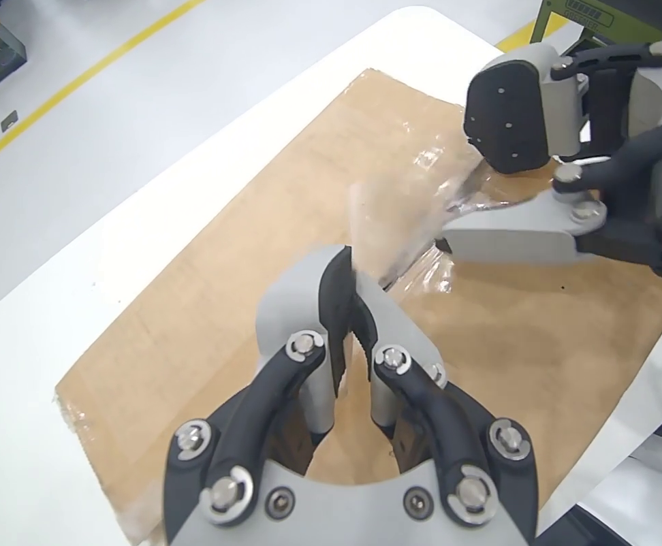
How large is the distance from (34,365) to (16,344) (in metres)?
0.051

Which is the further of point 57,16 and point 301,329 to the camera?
point 57,16

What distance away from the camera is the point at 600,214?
100mm

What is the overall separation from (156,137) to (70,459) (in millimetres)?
1380

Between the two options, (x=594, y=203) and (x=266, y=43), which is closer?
(x=594, y=203)

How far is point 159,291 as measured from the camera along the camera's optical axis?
0.219 m

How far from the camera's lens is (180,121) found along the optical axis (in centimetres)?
140.7

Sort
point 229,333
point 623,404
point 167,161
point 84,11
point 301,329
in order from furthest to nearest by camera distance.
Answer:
point 84,11 > point 167,161 > point 623,404 > point 229,333 > point 301,329

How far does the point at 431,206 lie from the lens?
0.186 meters

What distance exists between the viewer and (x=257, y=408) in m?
0.077

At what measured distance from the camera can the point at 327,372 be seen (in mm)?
95

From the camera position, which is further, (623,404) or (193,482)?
(623,404)

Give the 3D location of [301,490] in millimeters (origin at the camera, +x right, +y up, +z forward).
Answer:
(-6, -42, 61)

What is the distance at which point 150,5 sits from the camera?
1785mm

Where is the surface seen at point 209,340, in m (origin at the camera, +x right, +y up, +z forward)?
(-0.073, -0.040, 0.198)

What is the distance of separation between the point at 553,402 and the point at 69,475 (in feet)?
1.618

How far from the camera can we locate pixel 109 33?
69.94 inches

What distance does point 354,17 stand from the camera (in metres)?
1.402

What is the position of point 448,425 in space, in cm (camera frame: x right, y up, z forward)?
(2.6, -3.4, 7.0)

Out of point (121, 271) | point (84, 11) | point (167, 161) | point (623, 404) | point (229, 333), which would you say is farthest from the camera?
point (84, 11)

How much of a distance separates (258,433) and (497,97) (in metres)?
0.160

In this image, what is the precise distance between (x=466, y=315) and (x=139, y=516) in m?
0.208

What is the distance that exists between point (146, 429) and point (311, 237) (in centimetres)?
14.8
